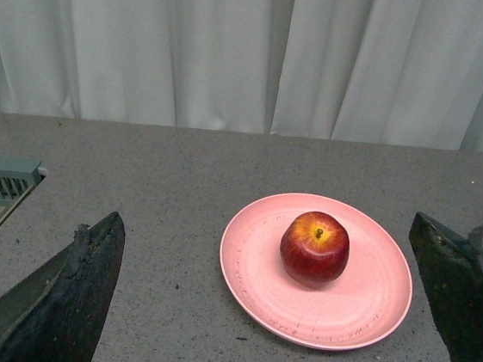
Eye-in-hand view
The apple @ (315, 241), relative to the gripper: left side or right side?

right

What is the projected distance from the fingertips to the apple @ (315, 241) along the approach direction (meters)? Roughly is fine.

0.20 meters

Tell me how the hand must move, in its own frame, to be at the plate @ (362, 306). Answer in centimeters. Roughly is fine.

14 centimeters right, then 27 centimeters down, then 18 centimeters forward

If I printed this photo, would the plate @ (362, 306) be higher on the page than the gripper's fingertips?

nope

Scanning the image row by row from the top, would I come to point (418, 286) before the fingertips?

nope

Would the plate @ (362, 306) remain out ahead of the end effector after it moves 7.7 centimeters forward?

yep

